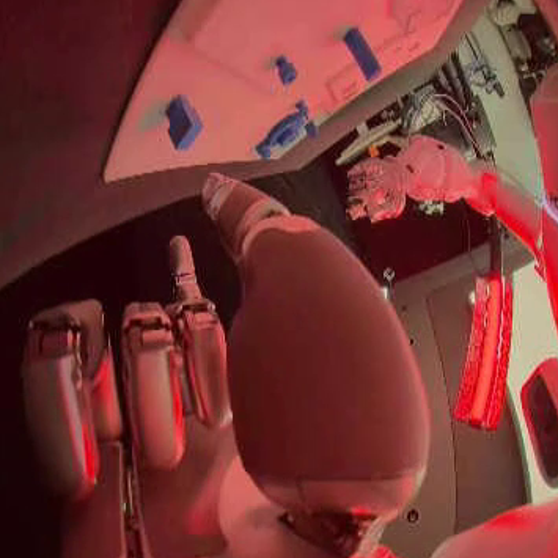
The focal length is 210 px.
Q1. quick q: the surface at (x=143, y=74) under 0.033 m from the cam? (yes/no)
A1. no

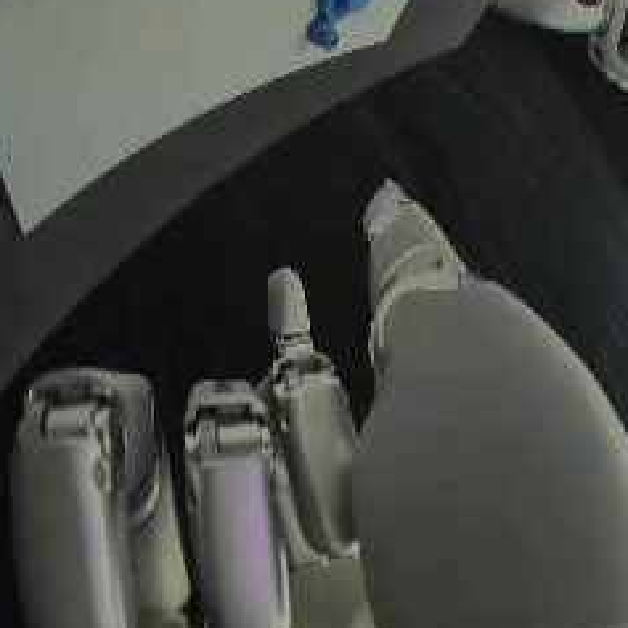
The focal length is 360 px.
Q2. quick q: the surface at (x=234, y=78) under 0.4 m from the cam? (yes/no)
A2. yes

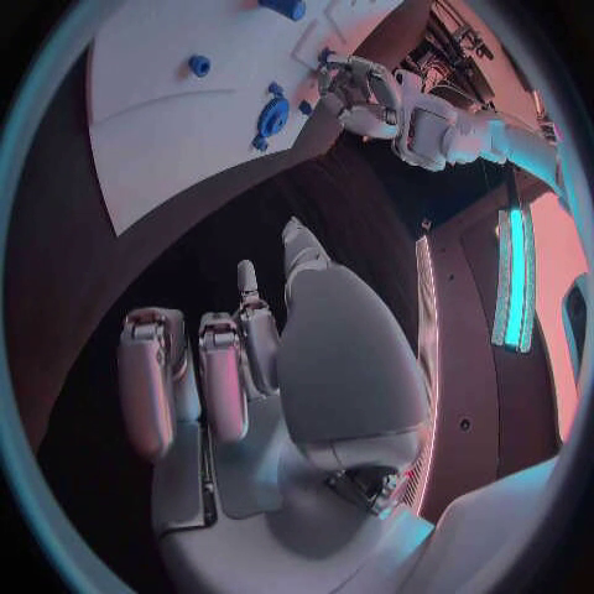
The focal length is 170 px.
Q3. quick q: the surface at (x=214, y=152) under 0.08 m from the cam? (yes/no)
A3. no

